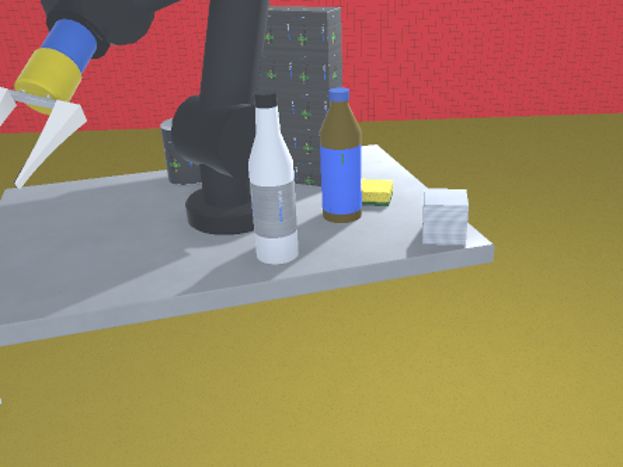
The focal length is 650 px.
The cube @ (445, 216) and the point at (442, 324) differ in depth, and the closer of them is the cube @ (445, 216).
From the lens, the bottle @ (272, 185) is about 0.9 m away.
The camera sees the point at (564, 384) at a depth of 1.9 m.
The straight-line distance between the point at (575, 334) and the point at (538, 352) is 0.2 m.
